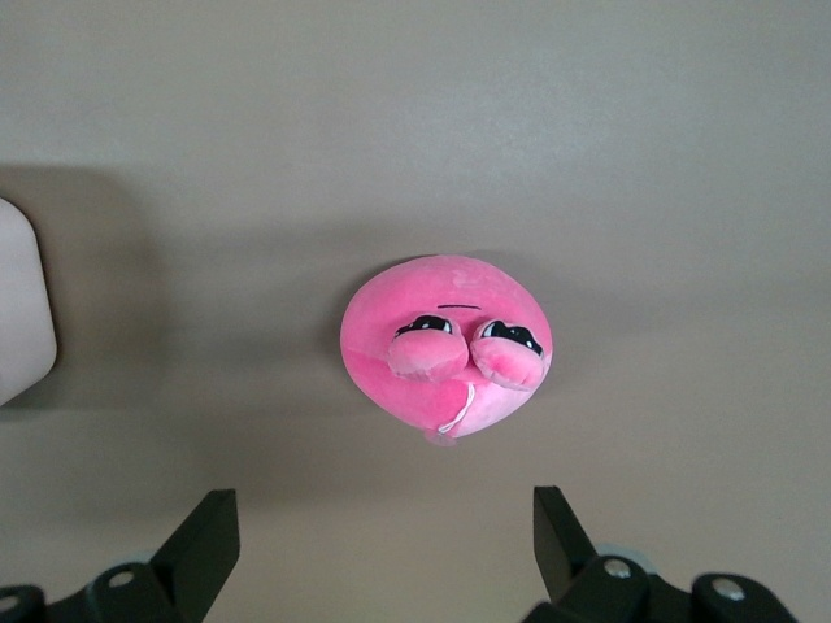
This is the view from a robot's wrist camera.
How far to the left or right of where the gripper is pointing is the toy? Right: 1.2 inches.
Sideways move to line up with the box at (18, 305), please. Left: 13.5 inches.
My hand camera: how far up or down to the toy from my aim? Up: 0.9 inches.
So how far away from us is the toy in this picture? Approx. 12.9 inches.
With 9 inches more along my pointing direction, would I still be short of the box? Answer yes or no. Yes.
